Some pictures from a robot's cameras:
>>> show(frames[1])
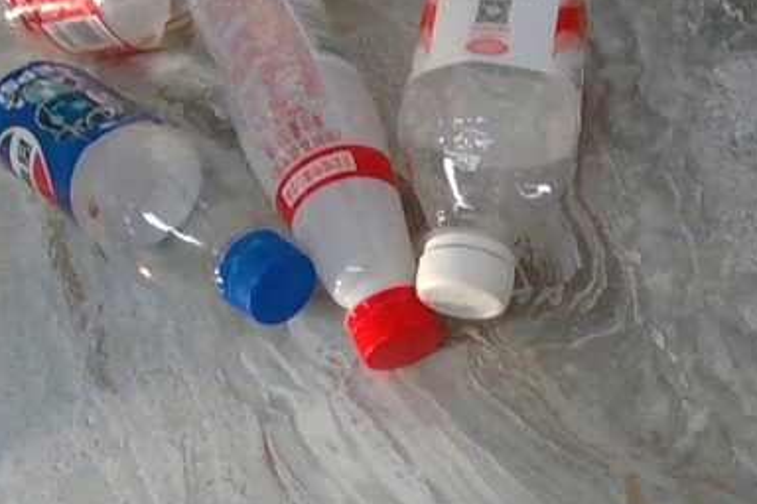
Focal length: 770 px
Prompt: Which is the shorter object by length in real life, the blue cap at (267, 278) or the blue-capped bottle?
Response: blue cap

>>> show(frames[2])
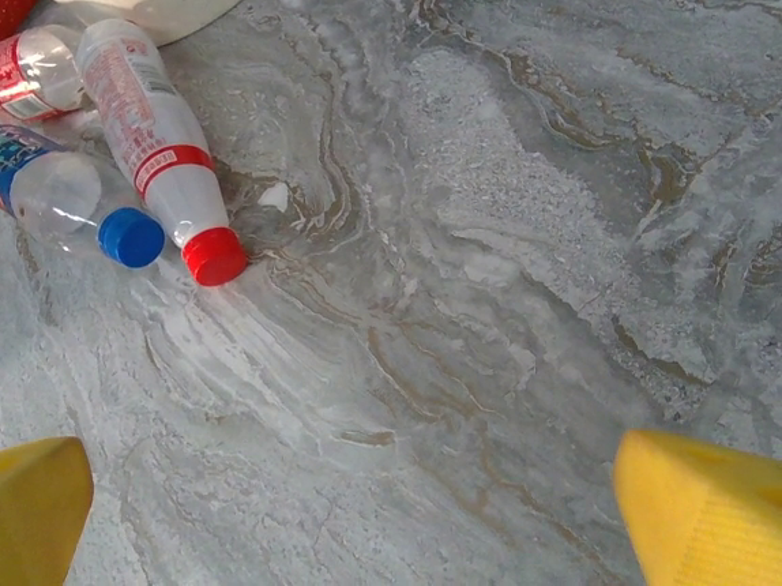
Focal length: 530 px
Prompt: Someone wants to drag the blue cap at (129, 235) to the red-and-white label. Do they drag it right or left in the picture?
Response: left

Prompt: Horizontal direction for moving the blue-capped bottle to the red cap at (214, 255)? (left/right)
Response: right

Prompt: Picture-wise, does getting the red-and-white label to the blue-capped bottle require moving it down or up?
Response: down

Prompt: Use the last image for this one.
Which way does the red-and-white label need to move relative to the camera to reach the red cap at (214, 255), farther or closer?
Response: closer

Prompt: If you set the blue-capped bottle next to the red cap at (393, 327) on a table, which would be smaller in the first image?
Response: red cap

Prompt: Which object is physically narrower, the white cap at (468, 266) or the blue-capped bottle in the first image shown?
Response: white cap

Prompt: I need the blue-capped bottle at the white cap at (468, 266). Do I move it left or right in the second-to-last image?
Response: right

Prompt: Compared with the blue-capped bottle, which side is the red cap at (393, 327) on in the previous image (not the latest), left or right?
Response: right

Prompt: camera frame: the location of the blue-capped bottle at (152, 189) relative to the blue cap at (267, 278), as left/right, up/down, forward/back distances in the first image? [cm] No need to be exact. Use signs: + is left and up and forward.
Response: +5, +3, +2

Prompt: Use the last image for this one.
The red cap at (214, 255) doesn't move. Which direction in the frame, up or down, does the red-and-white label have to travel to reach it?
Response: down

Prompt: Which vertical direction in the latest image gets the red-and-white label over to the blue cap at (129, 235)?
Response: down

